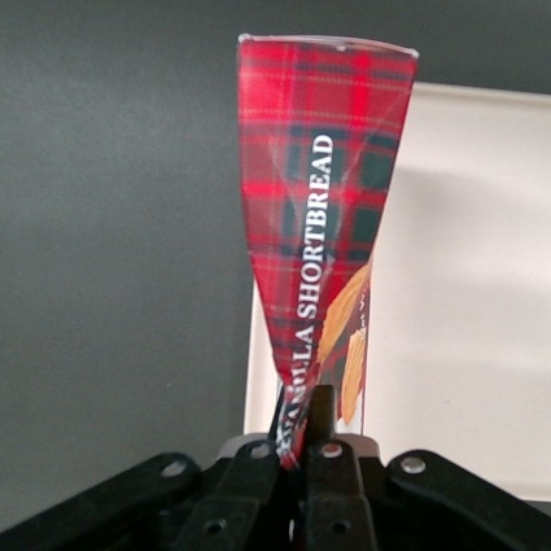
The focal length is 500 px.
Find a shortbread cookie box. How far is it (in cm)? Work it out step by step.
Location: (318, 228)
Edge pixels: (312, 386), (328, 39)
Apparent size = √((328 - 312)² + (386 - 39)²) = 347 px
Real size ≈ 8.0 cm
Distance = focal length × real size / apparent size = 500 × 8.0 / 347 = 11.5 cm
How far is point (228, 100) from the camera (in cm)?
32.1
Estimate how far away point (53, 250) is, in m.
0.33
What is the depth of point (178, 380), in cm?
34.0
